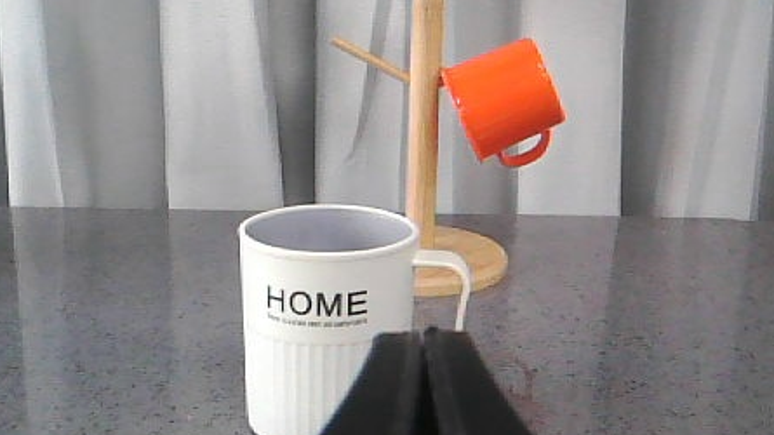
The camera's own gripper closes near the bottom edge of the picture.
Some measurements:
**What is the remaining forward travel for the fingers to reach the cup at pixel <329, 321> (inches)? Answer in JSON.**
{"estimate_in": 8.8}

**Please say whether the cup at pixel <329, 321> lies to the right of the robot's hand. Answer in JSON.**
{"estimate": false}

